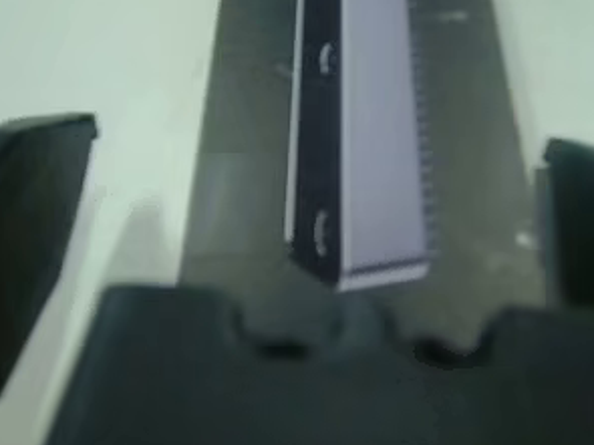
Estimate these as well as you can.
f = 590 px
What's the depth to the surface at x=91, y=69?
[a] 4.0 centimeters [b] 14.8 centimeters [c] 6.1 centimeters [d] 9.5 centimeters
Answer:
[b]
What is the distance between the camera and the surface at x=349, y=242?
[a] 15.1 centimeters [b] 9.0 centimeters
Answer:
[b]
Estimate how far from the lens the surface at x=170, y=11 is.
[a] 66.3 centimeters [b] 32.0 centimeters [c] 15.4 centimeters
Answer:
[c]
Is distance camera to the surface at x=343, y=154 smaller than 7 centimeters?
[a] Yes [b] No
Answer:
[b]
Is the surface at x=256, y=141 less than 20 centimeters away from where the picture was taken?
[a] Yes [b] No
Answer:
[a]
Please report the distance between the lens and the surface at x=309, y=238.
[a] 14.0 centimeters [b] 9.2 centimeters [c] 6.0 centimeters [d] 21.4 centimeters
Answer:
[b]
